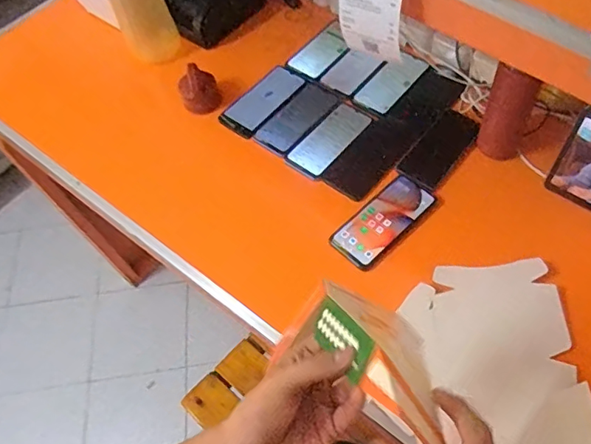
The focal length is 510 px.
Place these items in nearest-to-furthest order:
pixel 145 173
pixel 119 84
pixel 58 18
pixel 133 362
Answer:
pixel 58 18
pixel 119 84
pixel 145 173
pixel 133 362

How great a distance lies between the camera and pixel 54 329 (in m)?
1.60

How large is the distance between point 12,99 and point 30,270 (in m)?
0.66

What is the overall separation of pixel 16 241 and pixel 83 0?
0.95 m

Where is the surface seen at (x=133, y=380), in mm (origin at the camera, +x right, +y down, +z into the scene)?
(-469, 469, 1533)

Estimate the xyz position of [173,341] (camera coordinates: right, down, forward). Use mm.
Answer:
(-361, 367, 1577)

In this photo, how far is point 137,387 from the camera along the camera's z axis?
4.977 ft

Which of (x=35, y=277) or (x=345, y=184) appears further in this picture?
(x=35, y=277)

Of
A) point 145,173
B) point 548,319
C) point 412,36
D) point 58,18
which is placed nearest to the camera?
point 548,319

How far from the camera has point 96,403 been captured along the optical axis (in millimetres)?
1511

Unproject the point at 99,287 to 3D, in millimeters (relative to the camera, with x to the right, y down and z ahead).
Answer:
(-596, 210, 1656)

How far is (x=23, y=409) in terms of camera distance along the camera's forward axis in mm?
1517

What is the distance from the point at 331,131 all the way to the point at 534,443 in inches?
21.85

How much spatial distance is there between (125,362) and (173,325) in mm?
172

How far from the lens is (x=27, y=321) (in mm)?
1597

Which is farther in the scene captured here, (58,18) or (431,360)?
(58,18)

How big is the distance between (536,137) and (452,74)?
185 mm

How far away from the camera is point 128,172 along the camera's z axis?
1.39 meters

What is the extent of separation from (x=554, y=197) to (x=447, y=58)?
1.037 feet

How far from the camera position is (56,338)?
5.216 ft

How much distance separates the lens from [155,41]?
978 millimetres

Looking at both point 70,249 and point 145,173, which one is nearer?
point 145,173

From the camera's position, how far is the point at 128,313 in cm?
163.0
